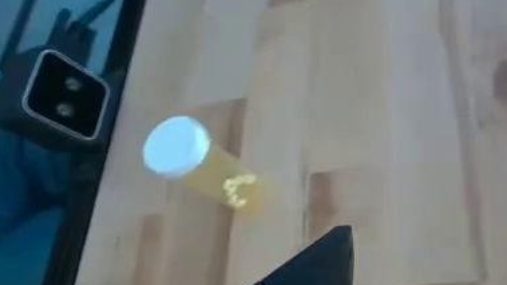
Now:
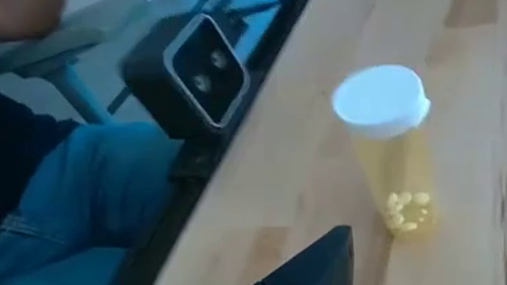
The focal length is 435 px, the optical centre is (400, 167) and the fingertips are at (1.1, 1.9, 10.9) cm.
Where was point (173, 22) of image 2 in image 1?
[19, 64]
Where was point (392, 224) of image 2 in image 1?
[230, 202]
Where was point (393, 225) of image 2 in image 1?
[231, 203]
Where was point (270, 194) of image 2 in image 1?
[147, 187]
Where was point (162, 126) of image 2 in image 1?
[43, 147]
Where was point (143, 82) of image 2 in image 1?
[8, 122]
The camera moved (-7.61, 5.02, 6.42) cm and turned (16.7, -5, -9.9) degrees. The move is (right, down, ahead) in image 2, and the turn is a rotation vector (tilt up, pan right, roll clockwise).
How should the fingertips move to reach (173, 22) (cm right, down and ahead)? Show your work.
In image 1: (19, 64)
Lens distortion: small
Without the rotation = (19, 64) rotated by (-16.7, 5, 9.9) degrees = (106, 141)
Parallax in y = 141 - 22 = 119 px
Pixels from centre = 141 - 167 = -26 px
Depth = (focal length · move down - pixels from centre · move ahead) / parallax = (435 · 5.02 - (-26) · 6.42) / 119 = (2183.7 - (-166.92)) / 119 = 2350.62 / 119 = 19.8 cm
Right of the camera = (x - centre x) · depth / focal length = (173 - 400) · 19.8 / 435 = -10.3 cm
Down from the camera = (y - centre y) · depth / focal length = (22 - 167) · 19.8 / 435 = -6.6 cm
Offset = (right, down, depth) - fingertips = (-10.3, -6.6, 19.8) - (1.1, 1.9, 10.9) = (-11.4, -8.5, 8.9) cm
Is that point where the fingertips would close? no
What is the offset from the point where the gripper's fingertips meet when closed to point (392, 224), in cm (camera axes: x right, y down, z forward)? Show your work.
In image 1: (230, 202)
Lens distortion: small
Without the rotation = (230, 202) rotated by (-16.7, 5, 9.9) degrees = (249, 304)
Parallax in x = 249 - 392 = -143 px
Pixels from centre = 249 - 400 = -151 px
Depth = (focal length · move right - pixels from centre · move ahead) / parallax = (435 · (-7.61) - (-151) · 6.42) / (-143) = (-3310.35 - (-969.42)) / (-143) = -2340.93 / (-143) = 16.4 cm
Right of the camera = (x - centre x) · depth / focal length = (392 - 400) · 16.4 / 435 = -0.3 cm
Down from the camera = (y - centre y) · depth / focal length = (224 - 167) · 16.4 / 435 = 2.1 cm
Offset = (right, down, depth) - fingertips = (-0.3, 2.1, 16.4) - (1.1, 1.9, 10.9) = (-1.4, 0.2, 5.5) cm
Is that point where the fingertips would close? no
